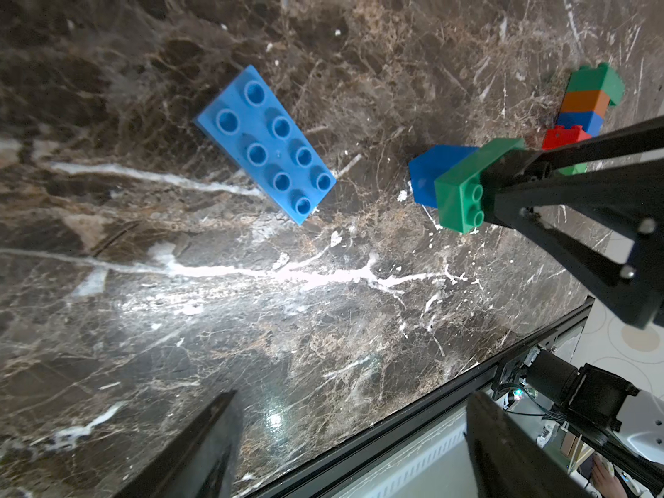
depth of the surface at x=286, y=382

around 8.1 inches

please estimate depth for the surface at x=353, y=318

around 8.7 inches

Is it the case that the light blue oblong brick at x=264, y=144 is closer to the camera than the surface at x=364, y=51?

yes

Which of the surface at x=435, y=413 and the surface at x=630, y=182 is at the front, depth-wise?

the surface at x=630, y=182

